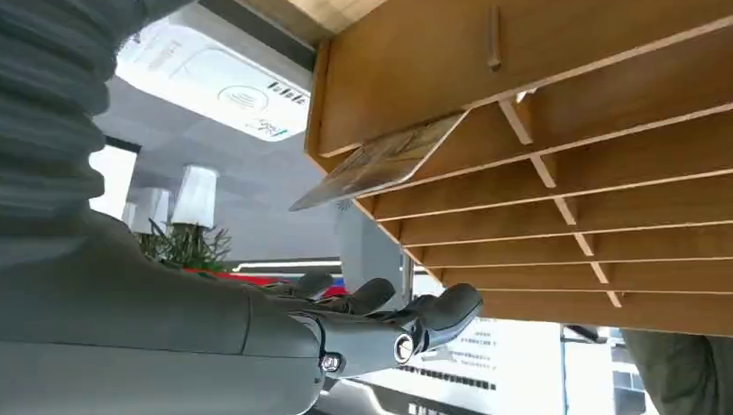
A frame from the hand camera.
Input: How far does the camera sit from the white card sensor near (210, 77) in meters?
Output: 0.207 m
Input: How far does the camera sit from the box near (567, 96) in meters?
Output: 0.139 m
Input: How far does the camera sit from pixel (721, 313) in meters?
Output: 0.187 m
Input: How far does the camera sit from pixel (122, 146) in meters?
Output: 2.466 m
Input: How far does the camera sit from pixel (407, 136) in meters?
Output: 0.150 m
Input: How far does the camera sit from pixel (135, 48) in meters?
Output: 0.189 m
